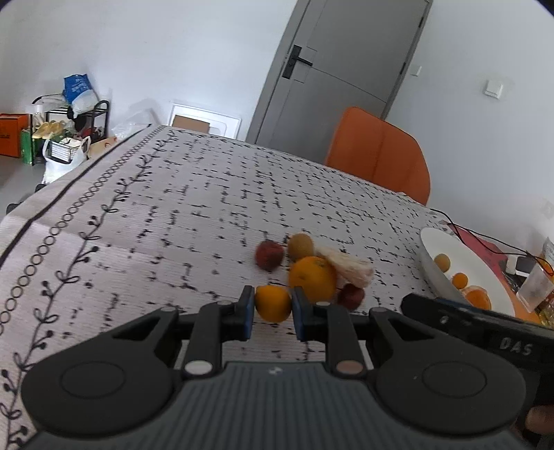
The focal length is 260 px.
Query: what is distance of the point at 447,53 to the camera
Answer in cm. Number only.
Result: 101.5
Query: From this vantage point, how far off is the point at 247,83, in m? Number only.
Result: 1.426
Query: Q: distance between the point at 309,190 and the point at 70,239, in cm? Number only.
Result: 31.5
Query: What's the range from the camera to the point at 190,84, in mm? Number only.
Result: 1383
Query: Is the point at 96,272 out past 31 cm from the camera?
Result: no
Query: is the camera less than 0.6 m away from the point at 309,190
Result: yes
